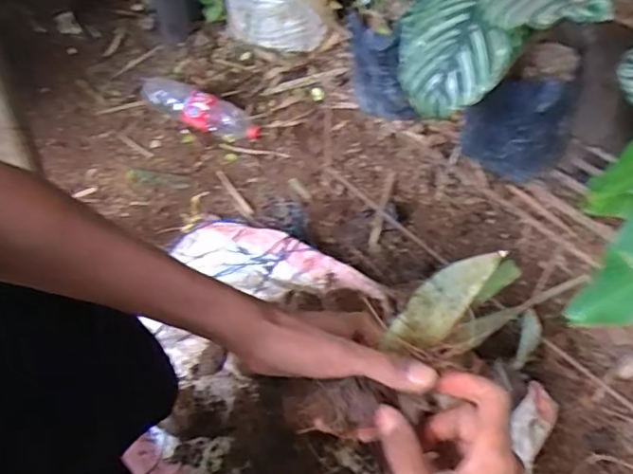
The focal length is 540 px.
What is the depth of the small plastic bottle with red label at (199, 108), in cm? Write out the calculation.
Opposite edges: (141, 85), (259, 134)
Actual span ≈ 31.9 cm
Apparent span = √((259 − 141)² + (134 − 85)²) = 128 px
Distance = focal length × actual span ÷ apparent span = 540 × 31.9 ÷ 128 = 134.6 cm
